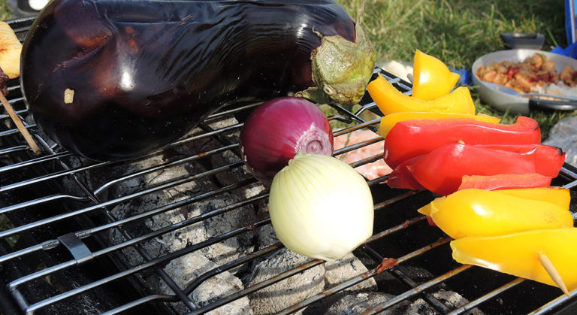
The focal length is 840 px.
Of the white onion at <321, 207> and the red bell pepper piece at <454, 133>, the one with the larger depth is the red bell pepper piece.
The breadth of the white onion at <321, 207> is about 58 mm.
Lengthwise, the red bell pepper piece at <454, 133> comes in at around 97 mm.
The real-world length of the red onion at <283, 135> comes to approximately 56 mm.
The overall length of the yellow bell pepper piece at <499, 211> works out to 84 mm.
